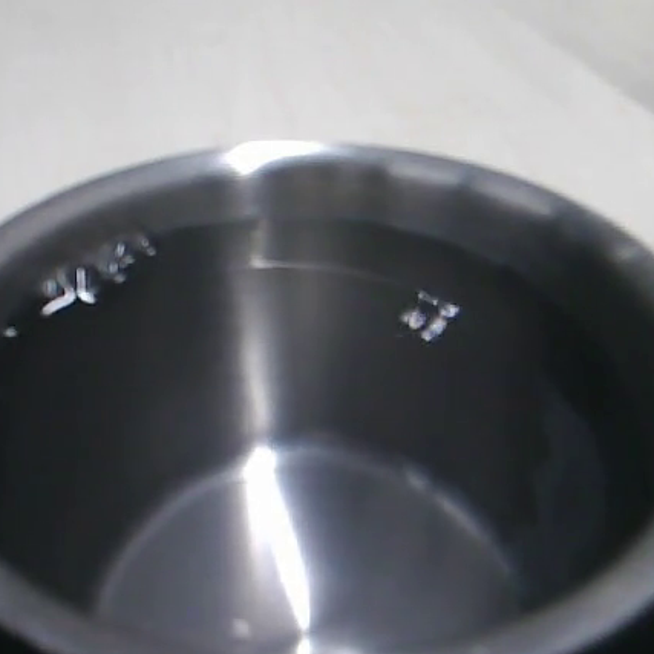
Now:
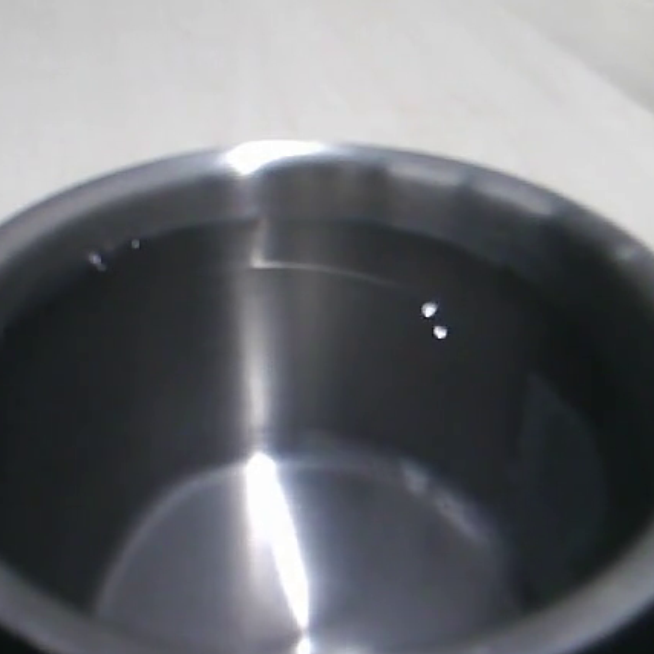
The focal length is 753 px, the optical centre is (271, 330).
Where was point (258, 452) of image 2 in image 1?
[259, 453]
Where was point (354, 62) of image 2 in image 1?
[353, 60]
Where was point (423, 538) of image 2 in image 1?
[425, 539]
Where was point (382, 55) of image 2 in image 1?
[381, 54]
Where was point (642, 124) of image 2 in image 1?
[641, 124]
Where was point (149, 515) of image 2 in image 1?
[151, 516]
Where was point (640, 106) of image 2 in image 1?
[639, 106]
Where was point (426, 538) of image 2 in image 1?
[428, 539]
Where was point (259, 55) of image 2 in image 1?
[258, 54]
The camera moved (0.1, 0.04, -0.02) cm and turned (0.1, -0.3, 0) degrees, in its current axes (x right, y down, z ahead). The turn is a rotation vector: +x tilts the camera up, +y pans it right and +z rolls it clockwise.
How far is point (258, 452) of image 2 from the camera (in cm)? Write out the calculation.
Same point in image 1: (259, 453)
Lens distortion: small
Without the rotation = (259, 453) rotated by (-0.1, 0.3, 0) degrees = (263, 454)
Parallax in x = 263 - 258 = 5 px, too small to triangulate
Depth by eye ≈ 13.9 cm
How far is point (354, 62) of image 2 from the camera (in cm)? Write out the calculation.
Same point in image 1: (353, 60)
Lens distortion: small
Without the rotation = (353, 60) rotated by (-0.1, 0.3, 0) degrees = (357, 61)
Parallax in x = 357 - 354 = 3 px, too small to triangulate
Depth by eye ≈ 33.5 cm
